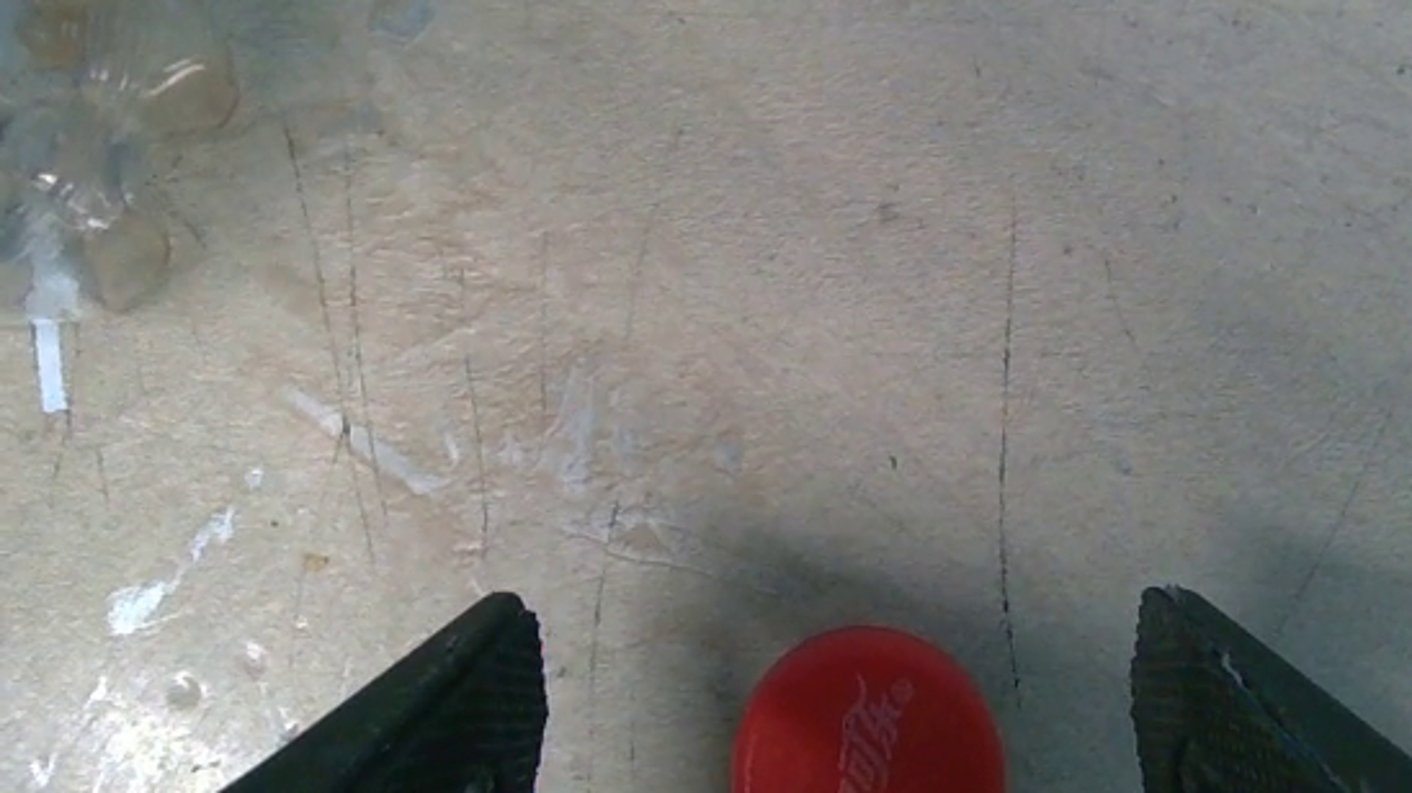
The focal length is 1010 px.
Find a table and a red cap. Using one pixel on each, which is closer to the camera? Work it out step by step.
Table: at (1083, 78), depth ≈ 14.1 cm
Red cap: at (869, 765), depth ≈ 10.7 cm
Compare the depths: 10.7 < 14.1
Closer to the camera: red cap
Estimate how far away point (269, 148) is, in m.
0.141
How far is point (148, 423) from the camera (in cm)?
13.0
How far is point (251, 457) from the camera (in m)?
0.128
